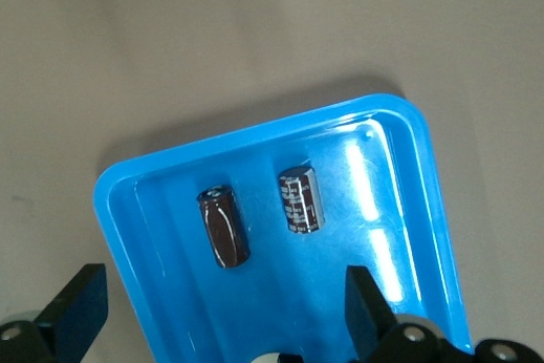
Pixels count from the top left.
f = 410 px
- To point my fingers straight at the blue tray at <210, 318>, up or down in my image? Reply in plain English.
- Down.
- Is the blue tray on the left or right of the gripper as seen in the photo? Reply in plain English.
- left
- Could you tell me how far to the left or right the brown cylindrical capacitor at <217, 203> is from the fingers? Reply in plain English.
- Approximately 1.7cm left.
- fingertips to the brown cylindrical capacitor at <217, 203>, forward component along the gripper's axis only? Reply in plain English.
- Approximately 15.5cm.
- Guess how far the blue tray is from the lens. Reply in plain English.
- That's 37.3cm.
